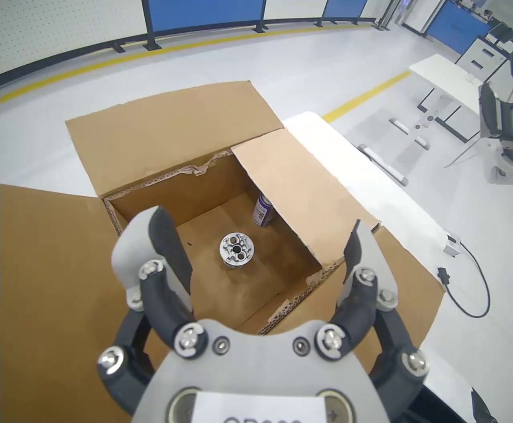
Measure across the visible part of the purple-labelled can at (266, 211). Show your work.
Physical size ≈ 4.4 cm
Edges: (255, 207), (275, 215)
Size in pixels = √((275 − 255)² + (215 − 207)²) = 22 px
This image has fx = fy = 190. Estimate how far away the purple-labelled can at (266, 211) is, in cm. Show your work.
Distance = focal length × physical size ÷ size in pixels = 190 × 4.4 ÷ 22 = 38.0 cm
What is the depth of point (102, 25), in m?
1.407
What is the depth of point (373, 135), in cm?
178.3
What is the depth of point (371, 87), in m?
2.267
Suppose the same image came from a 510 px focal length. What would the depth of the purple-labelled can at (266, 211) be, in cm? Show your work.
Distance = focal length × physical size ÷ size in pixels = 510 × 4.4 ÷ 22 = 102.0 cm
